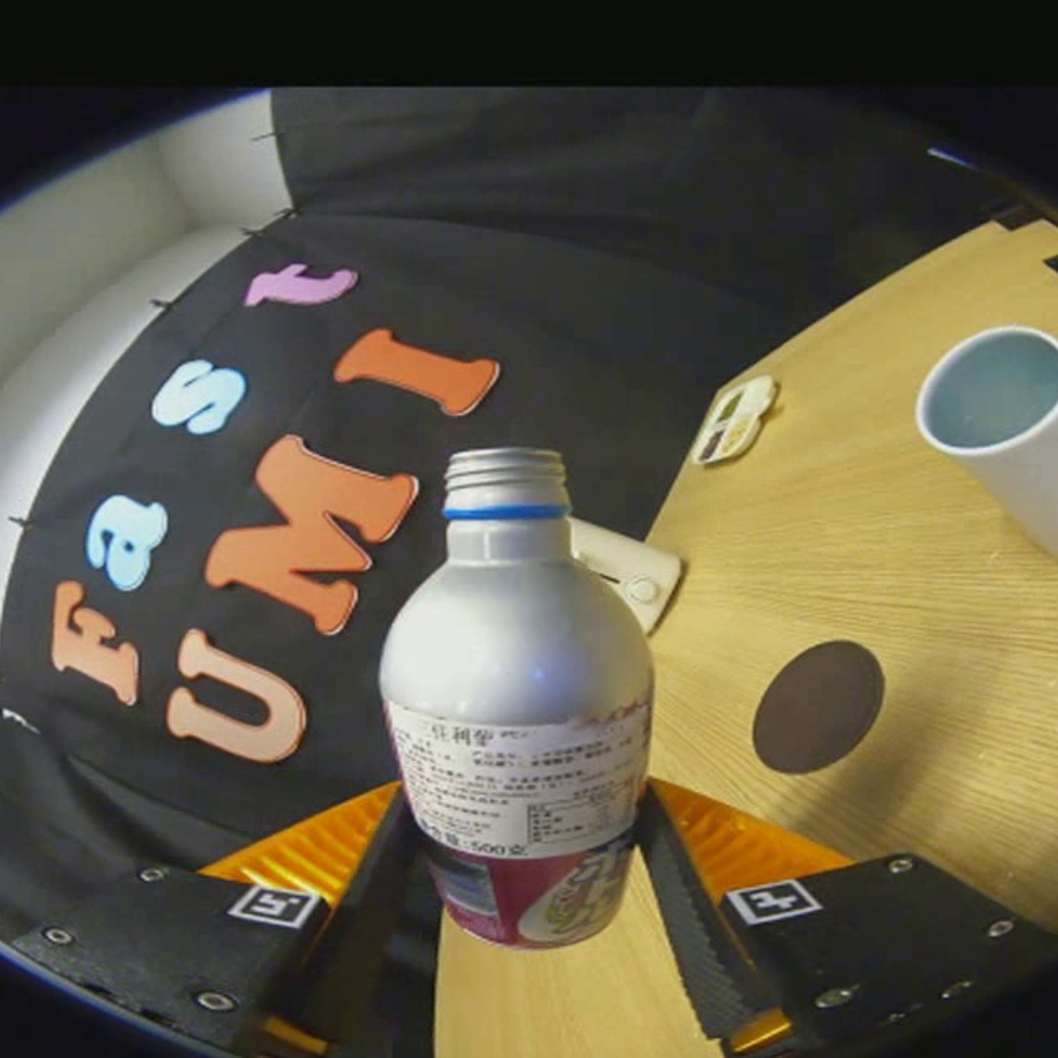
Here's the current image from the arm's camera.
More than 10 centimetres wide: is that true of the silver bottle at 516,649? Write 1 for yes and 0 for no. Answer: 0
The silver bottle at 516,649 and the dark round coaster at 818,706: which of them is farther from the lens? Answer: I think the dark round coaster.
